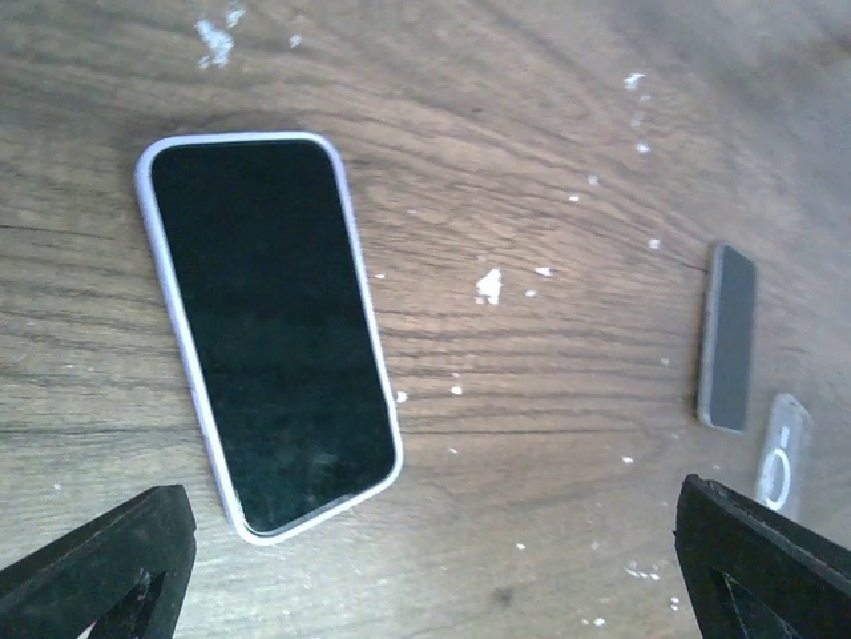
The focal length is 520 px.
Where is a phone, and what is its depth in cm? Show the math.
Position in the image: (246, 212)
Opposite edges: (230, 135), (318, 520)
Size in pixels = √((318 - 230)² + (520 - 135)²) = 395 px
Physical size ≈ 15.0 cm
Distance from the camera = focal length · physical size / size in pixels = 520 · 15.0 / 395 = 19.7 cm
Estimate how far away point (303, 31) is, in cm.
21.6
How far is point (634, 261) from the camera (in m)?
0.354
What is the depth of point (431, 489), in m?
0.255
